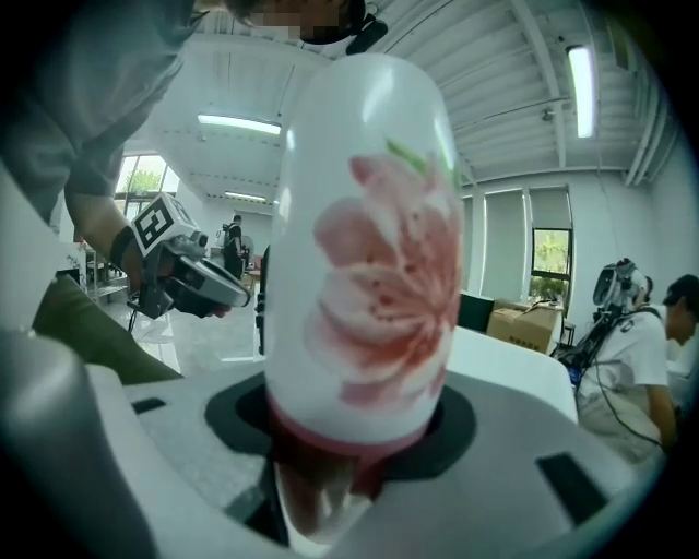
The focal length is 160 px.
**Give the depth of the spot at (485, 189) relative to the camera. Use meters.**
2.348 meters

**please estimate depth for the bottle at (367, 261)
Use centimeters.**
3.8 centimeters

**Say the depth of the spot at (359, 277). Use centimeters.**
3.8 centimeters

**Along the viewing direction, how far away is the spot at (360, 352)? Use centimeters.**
3.8 centimeters

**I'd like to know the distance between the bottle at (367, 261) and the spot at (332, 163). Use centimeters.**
2.7 centimeters

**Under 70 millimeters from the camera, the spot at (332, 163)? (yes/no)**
yes

